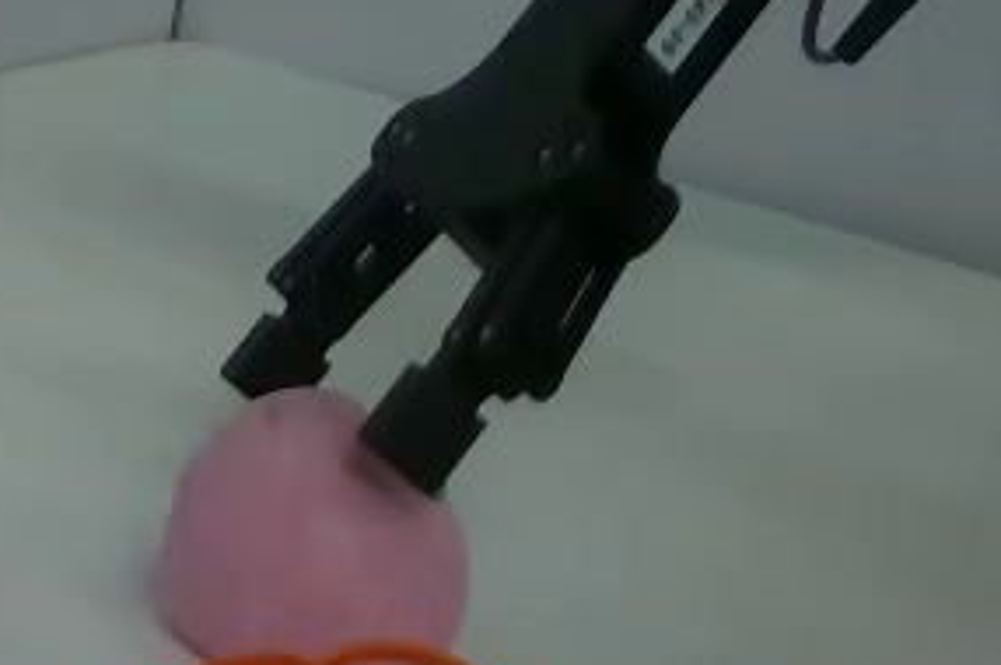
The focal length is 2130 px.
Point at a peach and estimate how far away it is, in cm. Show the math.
Location: (313, 558)
Opposite edges: (169, 528), (456, 515)
Size in the image = sqrt((456 - 169)**2 + (528 - 515)**2) = 287 px
Actual size ~ 5.9 cm
Distance from the camera = focal length * actual size / size in the image = 2130 * 5.9 / 287 = 43.8 cm
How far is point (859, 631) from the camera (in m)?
0.525
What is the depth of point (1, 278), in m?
0.641
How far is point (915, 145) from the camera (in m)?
0.889
